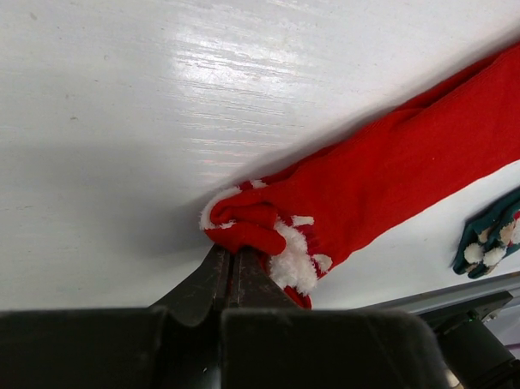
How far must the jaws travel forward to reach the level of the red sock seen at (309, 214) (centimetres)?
1.0cm
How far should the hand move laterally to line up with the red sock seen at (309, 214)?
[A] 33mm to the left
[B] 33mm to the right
[B] 33mm to the right
